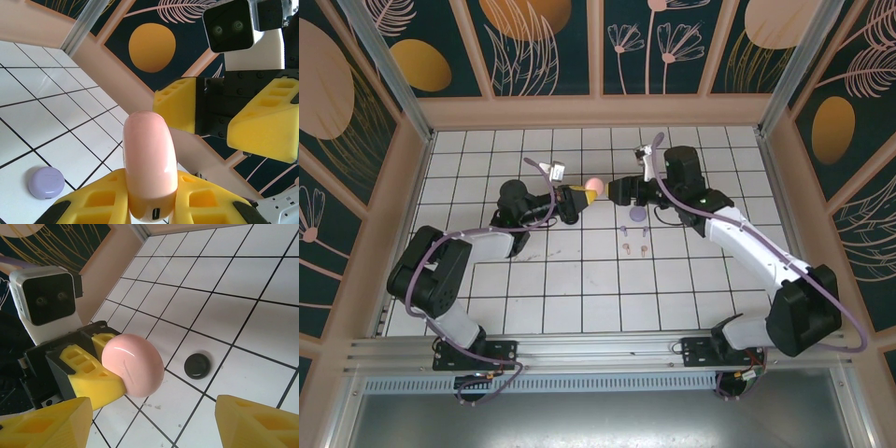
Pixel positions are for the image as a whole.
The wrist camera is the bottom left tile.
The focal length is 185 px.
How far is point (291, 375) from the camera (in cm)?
26.0
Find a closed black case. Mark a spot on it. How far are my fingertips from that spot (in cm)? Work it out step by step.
Where the fingertips would meet: pixel (153, 406), depth ≈ 9.3 cm
Closed black case: pixel (197, 365), depth ≈ 33.5 cm
Forward = object depth - fingertip depth = 33.5 - 9.3 = 24.2 cm
Right of the fingertips ≈ 8.5 cm
Down from the fingertips ≈ 1.6 cm
Total distance = √(forward² + right² + down²) = √(24.2² + 8.5² + 1.6²) = 25.7 cm
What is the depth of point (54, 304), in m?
0.16
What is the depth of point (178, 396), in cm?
34.7
